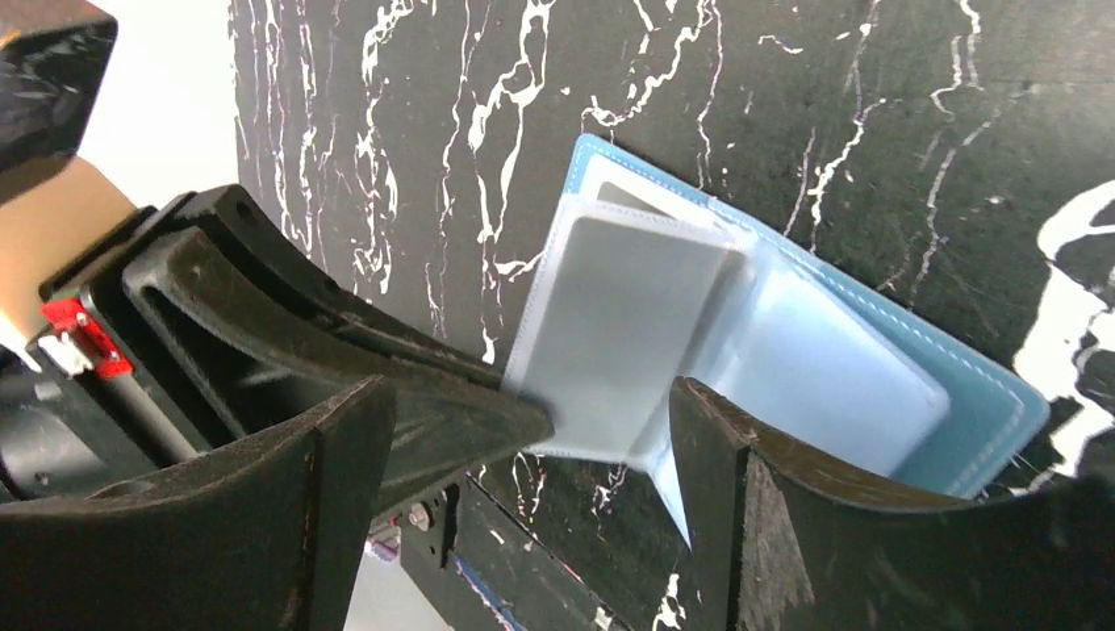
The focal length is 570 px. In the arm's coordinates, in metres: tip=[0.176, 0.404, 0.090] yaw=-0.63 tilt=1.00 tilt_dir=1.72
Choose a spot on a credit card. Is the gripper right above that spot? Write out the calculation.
Credit card: pixel (618, 309)
Where the gripper would land: (652, 350)
Offset right in the image ≈ -0.006 m
Offset up in the image ≈ 0.014 m
Image right, in the arm's axes = (cos(yaw), sin(yaw)) = (cos(-0.63), sin(-0.63)) = (0.808, -0.589)
Image up, in the arm's axes = (-sin(yaw), cos(yaw)) = (0.589, 0.808)
Move = offset right · image right + offset up · image up = -0.006 · (0.808, -0.589) + 0.014 · (0.589, 0.808) = (0.003, 0.015) m
Target = tip + move = (0.176, 0.404) + (0.003, 0.015) = (0.179, 0.419) m
Length of the move = √(0.003² + 0.015²) = 0.015 m
Lined up (within 0.02 m)? 0.015 < 0.02, so yes
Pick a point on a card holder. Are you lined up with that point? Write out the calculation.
Card holder: pixel (868, 381)
Where the gripper would land: (652, 350)
Offset right in the image ≈ 0.063 m
Offset up in the image ≈ 0.004 m
Image right, in the arm's axes = (cos(yaw), sin(yaw)) = (cos(-0.63), sin(-0.63)) = (0.808, -0.589)
Image up, in the arm's axes = (-sin(yaw), cos(yaw)) = (0.589, 0.808)
Move = offset right · image right + offset up · image up = 0.063 · (0.808, -0.589) + 0.004 · (0.589, 0.808) = (0.053, -0.034) m
Target = tip + move = (0.176, 0.404) + (0.053, -0.034) = (0.229, 0.370) m
Length of the move = √(0.053² + (-0.034)²) = 0.063 m
Lined up (within 0.02 m)? 0.063 ≥ 0.02, so no
